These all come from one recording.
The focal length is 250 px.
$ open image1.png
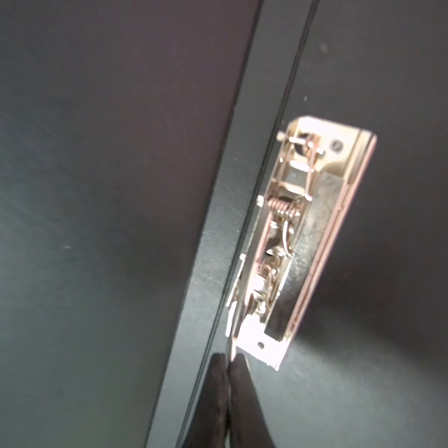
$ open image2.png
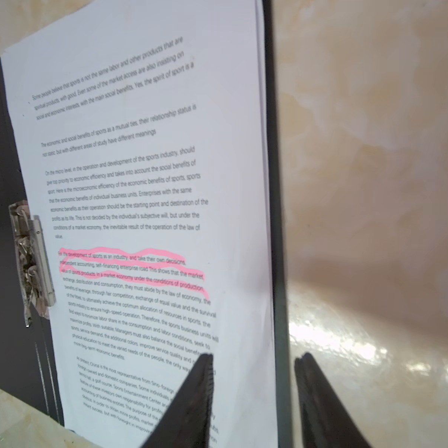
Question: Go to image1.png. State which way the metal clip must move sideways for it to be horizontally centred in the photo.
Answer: Left.

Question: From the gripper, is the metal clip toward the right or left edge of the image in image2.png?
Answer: Left.

